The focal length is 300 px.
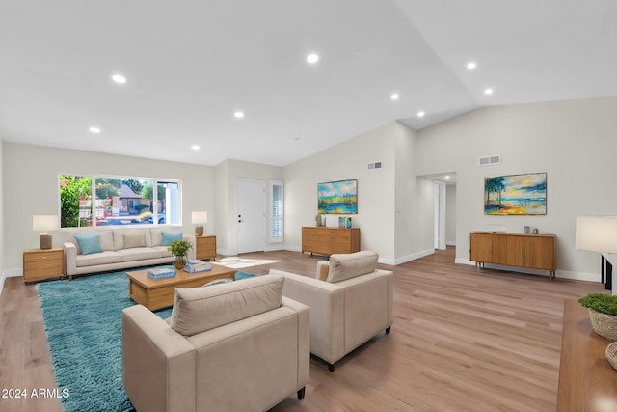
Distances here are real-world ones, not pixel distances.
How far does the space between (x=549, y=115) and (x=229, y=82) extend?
5666 millimetres

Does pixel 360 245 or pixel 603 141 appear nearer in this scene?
pixel 603 141

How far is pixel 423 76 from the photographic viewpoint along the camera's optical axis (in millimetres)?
4527

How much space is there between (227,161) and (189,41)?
469 cm

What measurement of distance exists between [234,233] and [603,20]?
7.38 meters

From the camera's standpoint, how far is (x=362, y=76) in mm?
4391

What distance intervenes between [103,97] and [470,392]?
5234mm

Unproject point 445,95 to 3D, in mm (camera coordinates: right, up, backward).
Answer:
(2416, 1950, -5254)

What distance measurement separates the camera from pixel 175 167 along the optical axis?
297 inches

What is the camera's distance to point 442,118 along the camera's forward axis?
6605 mm

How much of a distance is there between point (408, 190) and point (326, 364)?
5.38 m

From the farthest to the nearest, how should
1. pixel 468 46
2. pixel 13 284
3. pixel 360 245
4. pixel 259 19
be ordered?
pixel 360 245
pixel 13 284
pixel 468 46
pixel 259 19

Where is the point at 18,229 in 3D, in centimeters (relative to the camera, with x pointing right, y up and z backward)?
(-539, -43, -555)

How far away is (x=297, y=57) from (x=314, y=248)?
4.89 m

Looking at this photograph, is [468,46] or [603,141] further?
[603,141]

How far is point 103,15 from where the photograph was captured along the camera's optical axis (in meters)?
2.69

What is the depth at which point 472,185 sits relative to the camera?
6410mm

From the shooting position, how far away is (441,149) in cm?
686

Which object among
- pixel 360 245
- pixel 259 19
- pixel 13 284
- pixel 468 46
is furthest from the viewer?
pixel 360 245

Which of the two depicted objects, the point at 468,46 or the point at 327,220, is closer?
the point at 468,46

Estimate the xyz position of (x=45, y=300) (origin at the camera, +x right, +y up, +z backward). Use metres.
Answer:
(-3.52, -1.27, -4.01)

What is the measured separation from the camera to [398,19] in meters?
3.29

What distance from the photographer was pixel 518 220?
5859 millimetres
